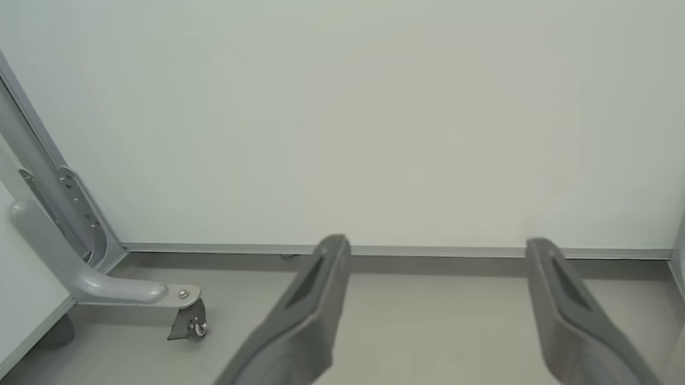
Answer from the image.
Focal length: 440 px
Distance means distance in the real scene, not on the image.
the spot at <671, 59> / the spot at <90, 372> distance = 90.7 centimeters
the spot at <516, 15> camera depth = 46.8 centimeters
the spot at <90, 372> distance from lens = 73.1 centimeters
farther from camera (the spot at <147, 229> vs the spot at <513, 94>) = the spot at <147, 229>
